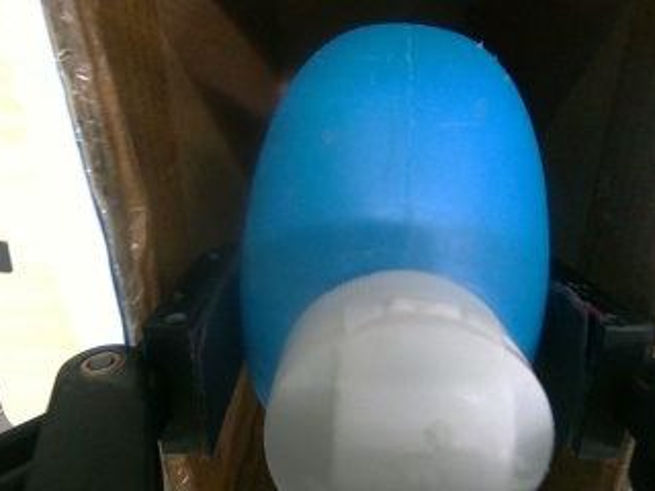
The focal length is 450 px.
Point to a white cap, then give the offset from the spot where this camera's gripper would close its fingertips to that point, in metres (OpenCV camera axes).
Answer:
(408,393), offset (0.000, 0.010, -0.059)

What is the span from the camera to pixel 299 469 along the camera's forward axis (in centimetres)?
5.7

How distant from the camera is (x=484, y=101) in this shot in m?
0.077

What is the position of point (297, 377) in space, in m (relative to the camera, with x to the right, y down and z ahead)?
(-0.004, 0.017, 0.058)

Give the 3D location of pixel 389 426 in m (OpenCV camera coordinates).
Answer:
(0.008, 0.022, 0.053)

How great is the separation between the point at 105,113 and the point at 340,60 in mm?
51

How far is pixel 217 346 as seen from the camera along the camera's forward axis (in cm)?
7.8

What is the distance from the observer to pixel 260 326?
80 millimetres

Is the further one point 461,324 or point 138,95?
point 138,95

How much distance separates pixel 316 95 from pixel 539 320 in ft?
0.190

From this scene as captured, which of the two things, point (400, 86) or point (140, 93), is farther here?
point (140, 93)

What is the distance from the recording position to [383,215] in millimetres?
71

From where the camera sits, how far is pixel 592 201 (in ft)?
0.405

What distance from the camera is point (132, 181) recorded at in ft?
0.320

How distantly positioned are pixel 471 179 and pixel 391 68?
2.3cm

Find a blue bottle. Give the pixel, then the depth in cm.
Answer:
[398,205], 7.1 cm

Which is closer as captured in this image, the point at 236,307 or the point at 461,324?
the point at 461,324

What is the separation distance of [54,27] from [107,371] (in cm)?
6.7

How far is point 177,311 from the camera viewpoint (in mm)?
75
